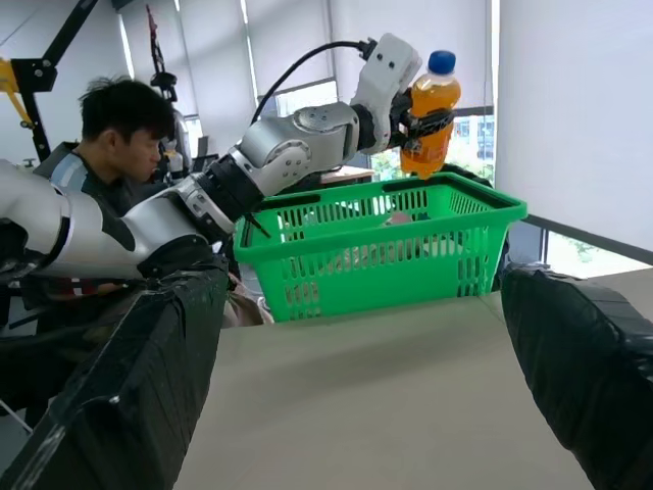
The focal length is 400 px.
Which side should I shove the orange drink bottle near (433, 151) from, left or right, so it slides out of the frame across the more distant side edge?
right
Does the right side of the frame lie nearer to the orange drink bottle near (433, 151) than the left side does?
yes
